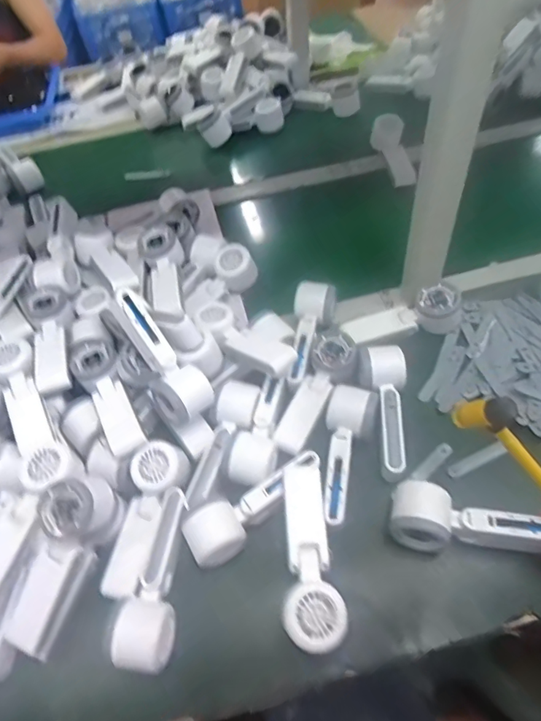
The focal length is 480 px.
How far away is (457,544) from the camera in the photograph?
0.520 m

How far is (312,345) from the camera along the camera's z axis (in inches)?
24.73

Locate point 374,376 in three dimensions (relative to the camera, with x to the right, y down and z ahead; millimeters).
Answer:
(127, 19, 592)

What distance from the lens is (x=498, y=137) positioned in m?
1.038

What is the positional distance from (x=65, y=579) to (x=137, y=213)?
0.597 m

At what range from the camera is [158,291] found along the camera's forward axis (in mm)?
655

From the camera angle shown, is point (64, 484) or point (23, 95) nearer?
point (64, 484)

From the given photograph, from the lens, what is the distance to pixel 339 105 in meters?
1.016

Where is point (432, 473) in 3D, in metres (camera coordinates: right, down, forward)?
(0.184, 0.128, 0.559)

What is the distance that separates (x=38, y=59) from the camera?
3.751 ft

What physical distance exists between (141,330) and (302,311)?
0.227 m

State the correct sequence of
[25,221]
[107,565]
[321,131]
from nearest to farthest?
1. [107,565]
2. [25,221]
3. [321,131]

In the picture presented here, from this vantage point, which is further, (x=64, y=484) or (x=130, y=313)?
(x=130, y=313)

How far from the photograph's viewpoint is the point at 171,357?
21.58 inches

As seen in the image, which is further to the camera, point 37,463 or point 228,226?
point 228,226

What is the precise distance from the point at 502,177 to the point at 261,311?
0.745m

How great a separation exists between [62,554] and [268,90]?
960 mm

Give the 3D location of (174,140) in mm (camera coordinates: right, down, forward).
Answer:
(-219, -501, 1067)

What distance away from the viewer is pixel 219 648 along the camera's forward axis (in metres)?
0.565

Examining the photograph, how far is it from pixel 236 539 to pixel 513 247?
0.814m

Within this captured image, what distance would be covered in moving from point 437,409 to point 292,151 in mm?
838

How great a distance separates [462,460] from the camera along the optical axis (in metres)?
0.570

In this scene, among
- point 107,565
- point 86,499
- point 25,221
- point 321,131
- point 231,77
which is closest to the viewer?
point 86,499
